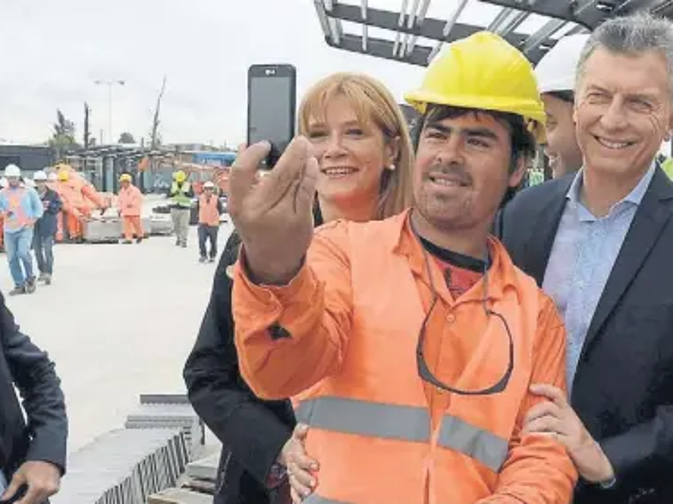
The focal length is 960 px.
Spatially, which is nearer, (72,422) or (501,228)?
(501,228)

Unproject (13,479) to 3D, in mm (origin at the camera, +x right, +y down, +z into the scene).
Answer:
(-911, 647, 2830)

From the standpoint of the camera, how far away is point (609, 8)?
6.87m

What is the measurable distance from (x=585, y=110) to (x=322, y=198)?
0.78 meters

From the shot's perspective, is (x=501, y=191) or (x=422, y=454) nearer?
(x=422, y=454)

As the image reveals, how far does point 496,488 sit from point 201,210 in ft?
49.0

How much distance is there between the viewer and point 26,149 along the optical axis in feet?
187

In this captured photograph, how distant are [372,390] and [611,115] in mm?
867

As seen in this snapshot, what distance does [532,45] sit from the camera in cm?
908

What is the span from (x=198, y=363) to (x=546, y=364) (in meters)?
0.85

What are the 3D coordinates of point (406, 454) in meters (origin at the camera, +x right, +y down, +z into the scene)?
(0.12, 0.35, 1.66)

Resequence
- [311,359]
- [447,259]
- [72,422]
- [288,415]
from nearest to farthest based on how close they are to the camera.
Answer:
1. [311,359]
2. [447,259]
3. [288,415]
4. [72,422]

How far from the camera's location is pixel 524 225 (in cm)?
231

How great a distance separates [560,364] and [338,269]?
48cm

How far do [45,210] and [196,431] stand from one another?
31.3 feet

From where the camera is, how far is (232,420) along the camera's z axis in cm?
218

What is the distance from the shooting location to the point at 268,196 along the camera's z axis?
1.39 metres

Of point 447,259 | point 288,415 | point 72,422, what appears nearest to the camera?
point 447,259

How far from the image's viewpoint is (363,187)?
2590 mm

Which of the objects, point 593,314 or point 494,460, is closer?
point 494,460

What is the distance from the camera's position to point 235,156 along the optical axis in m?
1.40

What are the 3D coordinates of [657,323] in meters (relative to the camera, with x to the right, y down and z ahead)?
(0.68, 0.15, 1.99)

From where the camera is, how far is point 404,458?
1661mm
